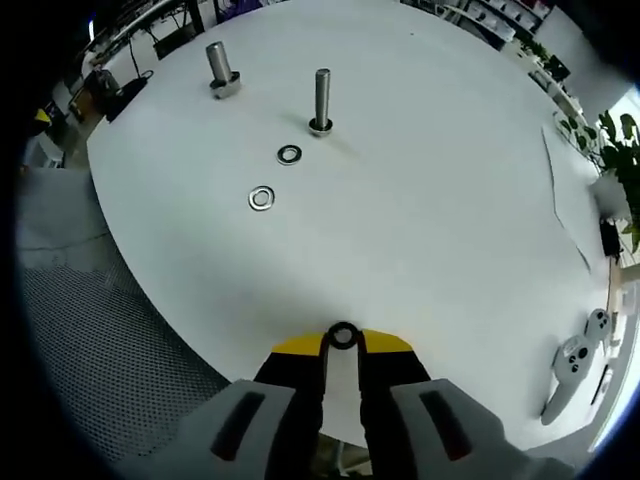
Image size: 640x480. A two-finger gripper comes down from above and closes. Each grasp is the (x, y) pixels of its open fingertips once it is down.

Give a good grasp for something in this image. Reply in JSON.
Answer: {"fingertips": [[306, 107], [336, 100]]}

